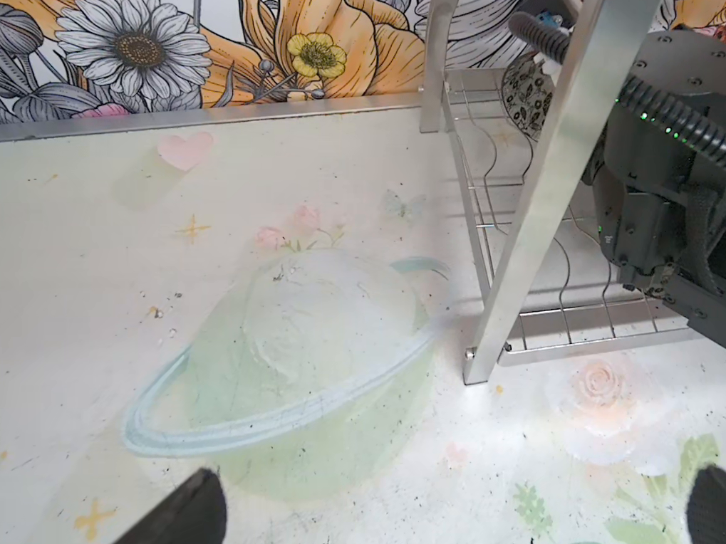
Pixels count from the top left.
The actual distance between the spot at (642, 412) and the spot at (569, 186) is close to 27.9 centimetres.
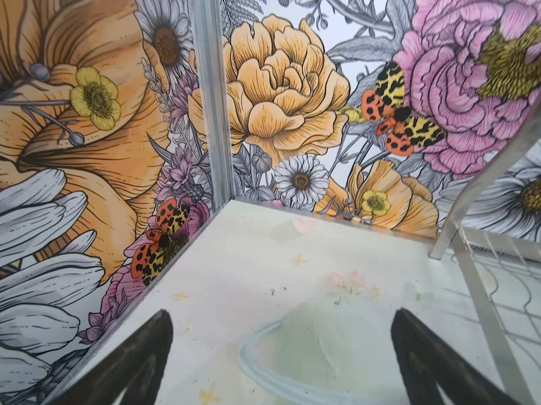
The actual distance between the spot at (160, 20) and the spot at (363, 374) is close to 52.4 centimetres.
